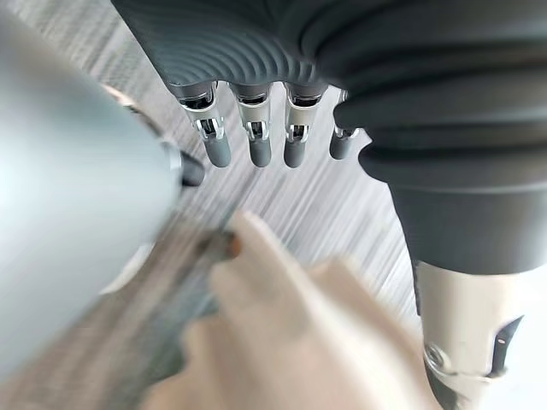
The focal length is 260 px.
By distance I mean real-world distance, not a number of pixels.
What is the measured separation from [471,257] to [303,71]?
72 millimetres

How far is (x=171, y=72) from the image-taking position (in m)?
0.094

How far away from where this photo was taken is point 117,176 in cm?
14.3

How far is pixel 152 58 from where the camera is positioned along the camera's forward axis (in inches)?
3.42

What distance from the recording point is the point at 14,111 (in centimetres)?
9.7

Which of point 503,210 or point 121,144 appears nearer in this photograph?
point 503,210

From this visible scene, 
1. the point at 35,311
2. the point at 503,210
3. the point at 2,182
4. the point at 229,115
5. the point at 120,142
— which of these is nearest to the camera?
the point at 503,210

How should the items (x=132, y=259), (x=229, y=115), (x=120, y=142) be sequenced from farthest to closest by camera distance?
(x=229, y=115)
(x=132, y=259)
(x=120, y=142)

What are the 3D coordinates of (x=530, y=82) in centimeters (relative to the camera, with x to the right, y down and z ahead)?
(4.4, -2.3, 4.5)

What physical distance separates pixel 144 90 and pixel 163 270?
1.271ft

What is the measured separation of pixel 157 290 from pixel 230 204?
26.1cm

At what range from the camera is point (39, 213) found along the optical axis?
0.349ft

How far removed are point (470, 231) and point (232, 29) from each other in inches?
3.10

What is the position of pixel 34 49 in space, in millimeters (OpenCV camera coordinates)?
(-110, -73, 114)

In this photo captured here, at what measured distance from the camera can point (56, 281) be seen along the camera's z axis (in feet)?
0.402

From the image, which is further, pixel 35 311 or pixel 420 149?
pixel 35 311

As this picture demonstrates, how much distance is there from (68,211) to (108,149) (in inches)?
1.53

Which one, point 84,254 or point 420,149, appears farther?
point 84,254

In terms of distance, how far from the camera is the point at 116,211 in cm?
14.9

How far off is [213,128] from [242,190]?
498mm

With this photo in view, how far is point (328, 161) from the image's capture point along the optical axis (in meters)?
0.696

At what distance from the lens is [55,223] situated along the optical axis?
0.114m

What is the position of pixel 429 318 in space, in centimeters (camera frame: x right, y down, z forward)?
(4.9, 3.5, 8.5)
